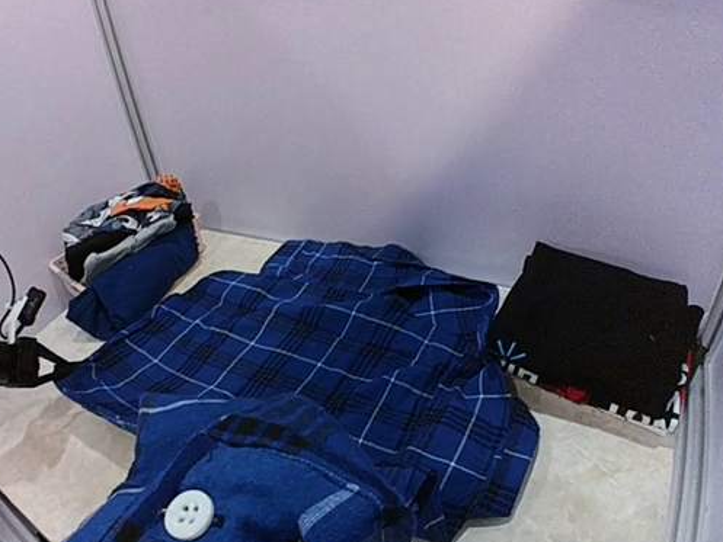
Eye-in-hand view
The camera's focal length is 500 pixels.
Suppose you set the white button at pixel <188, 518> and the navy garment at pixel <122, 294> one over the other. Which one could fully conceal the other beneath it, the navy garment at pixel <122, 294> or the white button at pixel <188, 518>?
A) the white button
B) the navy garment
B

If each had a box made to fit it snugly and you swapped their boxes, which would rattle around loosely, the navy garment at pixel <122, 294> or the white button at pixel <188, 518>?
A) the white button
B) the navy garment
A

